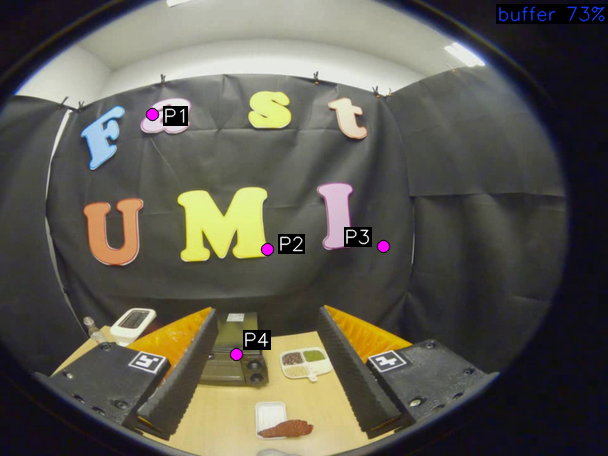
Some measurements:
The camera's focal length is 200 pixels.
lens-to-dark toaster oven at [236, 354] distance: 14.1 inches.
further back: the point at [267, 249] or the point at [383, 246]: The point at [383, 246].
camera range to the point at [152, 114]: 23.3 inches.
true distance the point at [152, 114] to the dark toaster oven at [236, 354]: 43.6 inches.
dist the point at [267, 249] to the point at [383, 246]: 21.0 inches.
